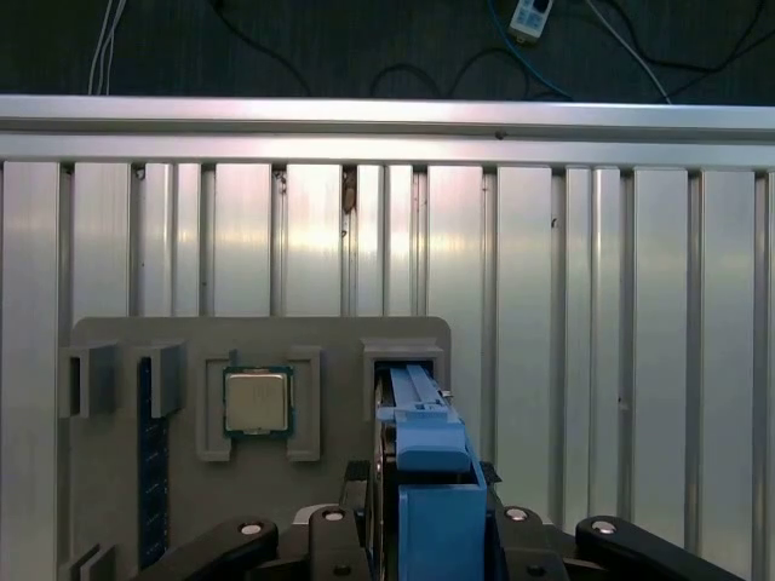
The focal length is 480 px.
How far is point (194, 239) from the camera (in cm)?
27.2
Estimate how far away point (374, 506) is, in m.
0.13
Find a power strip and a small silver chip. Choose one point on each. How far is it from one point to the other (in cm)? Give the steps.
Power strip: pixel (528, 21), depth ≈ 110.6 cm
Small silver chip: pixel (257, 392), depth ≈ 25.0 cm
Offset across the image ≈ 80.1 cm
Depth offset = 110.6 - 25.0 = 85.6 cm
Straight-line distance = √(offset across the image² + depth offset²) = √(80.1² + 85.6²) = 117.2 cm
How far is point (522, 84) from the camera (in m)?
1.12
